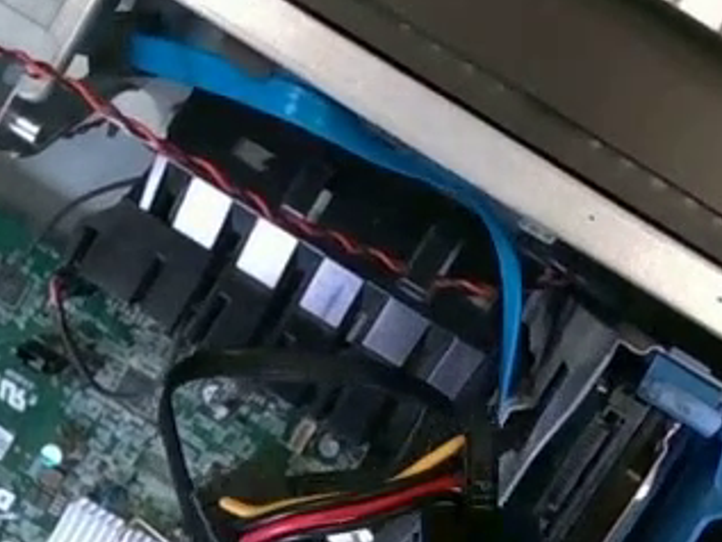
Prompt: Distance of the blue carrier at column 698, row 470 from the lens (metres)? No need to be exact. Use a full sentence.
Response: The estimated depth of the blue carrier at column 698, row 470 from the camera is 0.21 m.

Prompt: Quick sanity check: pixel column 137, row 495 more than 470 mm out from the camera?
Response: No.

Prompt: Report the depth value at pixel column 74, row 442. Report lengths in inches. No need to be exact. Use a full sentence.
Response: The distance from the camera to pixel column 74, row 442 is 13 in.

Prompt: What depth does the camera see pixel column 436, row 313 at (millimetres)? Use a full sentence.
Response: The range from the camera to pixel column 436, row 313 is 236 mm.

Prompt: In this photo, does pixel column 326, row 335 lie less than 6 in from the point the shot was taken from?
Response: No.

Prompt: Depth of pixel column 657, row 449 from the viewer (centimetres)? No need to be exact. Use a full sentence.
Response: The z-distance from the camera to pixel column 657, row 449 is 19 cm.

